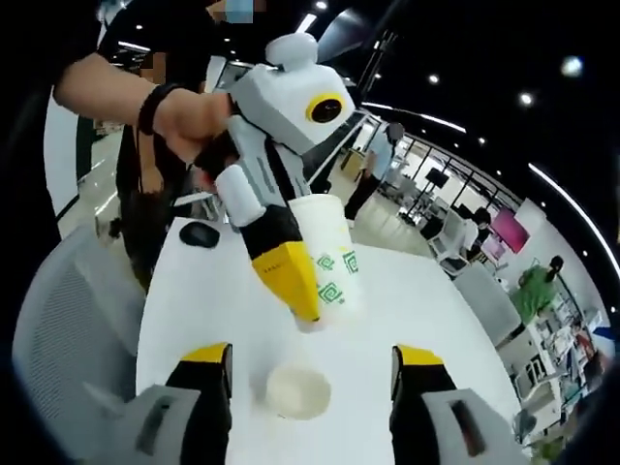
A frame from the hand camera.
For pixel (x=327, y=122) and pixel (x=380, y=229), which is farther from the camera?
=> Pixel (x=380, y=229).
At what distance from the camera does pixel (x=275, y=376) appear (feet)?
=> Approximately 0.6 feet.
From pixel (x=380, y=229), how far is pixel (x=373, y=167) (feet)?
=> Approximately 3.7 feet.
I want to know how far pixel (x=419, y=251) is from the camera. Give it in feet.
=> Approximately 9.9 feet.
